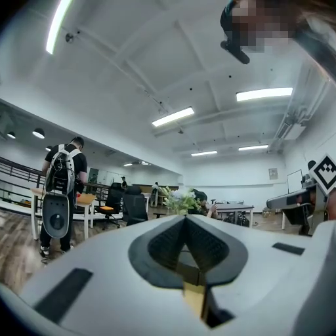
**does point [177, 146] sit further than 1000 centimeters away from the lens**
No

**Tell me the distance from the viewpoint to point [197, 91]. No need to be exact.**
Roughly 212 centimeters from the viewpoint.

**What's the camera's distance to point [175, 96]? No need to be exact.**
It's 240 centimeters away.

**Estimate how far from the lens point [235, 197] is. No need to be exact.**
The camera is 392 centimeters from point [235, 197].

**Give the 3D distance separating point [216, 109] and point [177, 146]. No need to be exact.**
Around 267 centimeters, point to point.

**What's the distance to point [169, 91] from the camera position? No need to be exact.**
About 227 centimeters from the camera.

